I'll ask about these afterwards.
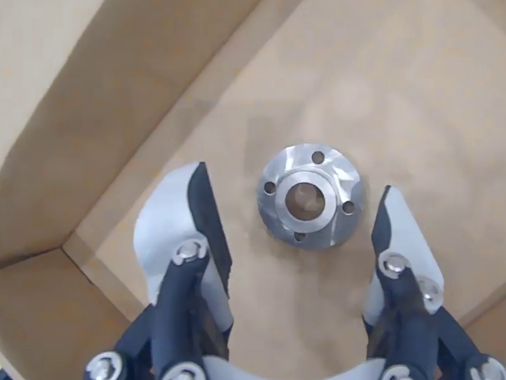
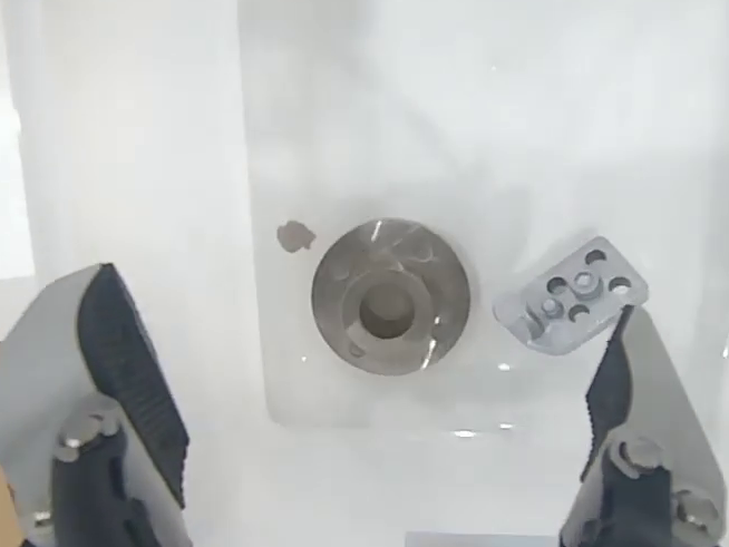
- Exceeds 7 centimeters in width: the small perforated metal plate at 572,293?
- no
